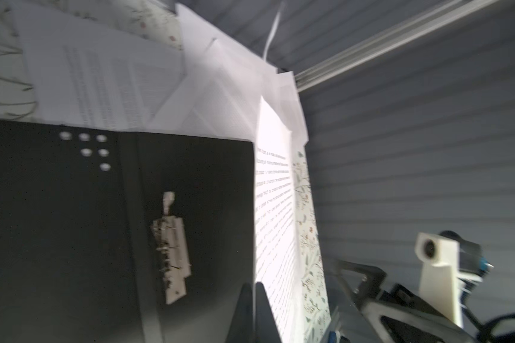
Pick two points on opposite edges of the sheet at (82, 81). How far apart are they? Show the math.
Physical size ≈ 12.1 cm
Edges: (69, 125), (101, 25)
Size in the image = √((101 - 69)² + (125 - 25)²) = 105 px
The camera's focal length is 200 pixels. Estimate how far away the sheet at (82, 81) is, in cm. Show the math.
Distance = focal length × physical size / size in the image = 200 × 12.1 / 105 = 23.0 cm
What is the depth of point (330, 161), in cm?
66.4
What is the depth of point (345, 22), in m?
0.471
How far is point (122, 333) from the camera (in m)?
0.214
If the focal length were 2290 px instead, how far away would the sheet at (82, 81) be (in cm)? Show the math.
Distance = focal length × physical size / size in the image = 2290 × 12.1 / 105 = 263.9 cm
